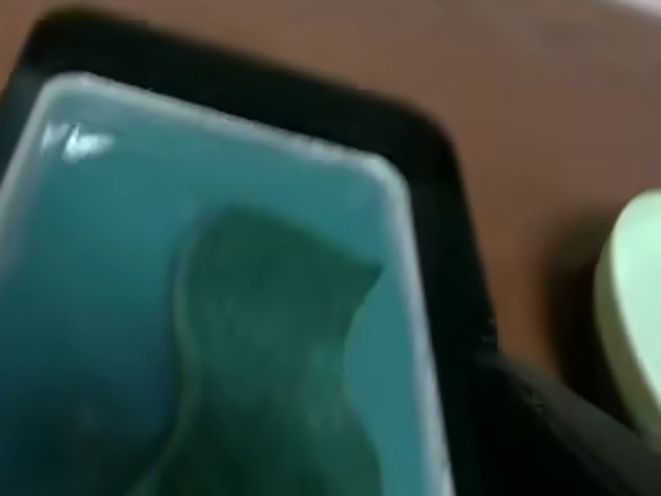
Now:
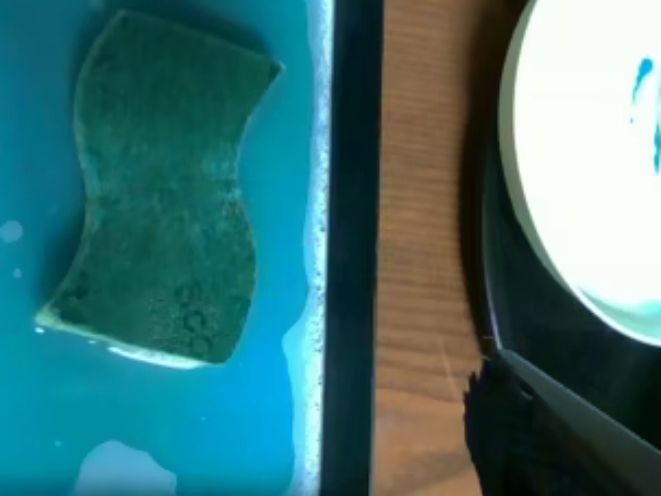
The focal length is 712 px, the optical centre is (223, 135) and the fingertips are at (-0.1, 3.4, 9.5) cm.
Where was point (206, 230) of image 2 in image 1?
[322, 421]
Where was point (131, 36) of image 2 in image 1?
[237, 221]
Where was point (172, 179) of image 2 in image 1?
[280, 362]
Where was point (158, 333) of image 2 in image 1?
out of view
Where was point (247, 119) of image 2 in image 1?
[353, 317]
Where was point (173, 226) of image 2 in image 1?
[287, 407]
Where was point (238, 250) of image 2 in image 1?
[360, 451]
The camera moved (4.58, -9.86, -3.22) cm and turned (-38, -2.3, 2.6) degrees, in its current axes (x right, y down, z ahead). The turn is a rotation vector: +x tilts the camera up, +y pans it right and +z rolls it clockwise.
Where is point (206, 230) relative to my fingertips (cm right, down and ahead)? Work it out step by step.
Match in image 1: (322, 421)
Lens distortion: small
With the camera's turn undone = (322, 421) rotated by (38, 2.3, -2.6) degrees = (350, -76)
Disparity in y = -76 - 230 = -306 px
Pixels from centre = -76 - 135 = -211 px
Depth = (focal length · move down - pixels from centre · move ahead) / disparity = (712 · (-9.86) - (-211) · (-3.22)) / (-306) = (-7020.32 - 679.42) / (-306) = -7699.74 / (-306) = 25.2 cm
Right of the camera = (x - centre x) · depth / focal length = (206 - 223) · 25.2 / 712 = -0.6 cm
Down from the camera = (y - centre y) · depth / focal length = (230 - 135) · 25.2 / 712 = 3.4 cm
From the fingertips = (right, down, depth) - fingertips = (-0.6, 3.4, 25.2) - (-0.1, 3.4, 9.5) = (-0.5, 0.0, 15.7) cm
Is that point where the fingertips would close? no
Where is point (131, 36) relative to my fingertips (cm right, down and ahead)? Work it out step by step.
Match in image 1: (237, 221)
Lens distortion: small
With the camera's turn undone = (237, 221) rotated by (38, 2.3, -2.6) degrees = (264, -297)
Disparity in y = -297 - 36 = -333 px
Pixels from centre = -297 - 135 = -432 px
Depth = (focal length · move down - pixels from centre · move ahead) / disparity = (712 · (-9.86) - (-432) · (-3.22)) / (-333) = (-7020.32 - 1391.04) / (-333) = -8411.36 / (-333) = 25.3 cm
Right of the camera = (x - centre x) · depth / focal length = (131 - 223) · 25.3 / 712 = -3.3 cm
Down from the camera = (y - centre y) · depth / focal length = (36 - 135) · 25.3 / 712 = -3.5 cm
From the fingertips = (right, down, depth) - fingertips = (-3.3, -3.5, 25.3) - (-0.1, 3.4, 9.5) = (-3.2, -6.9, 15.8) cm
Is that point where the fingertips would close? no
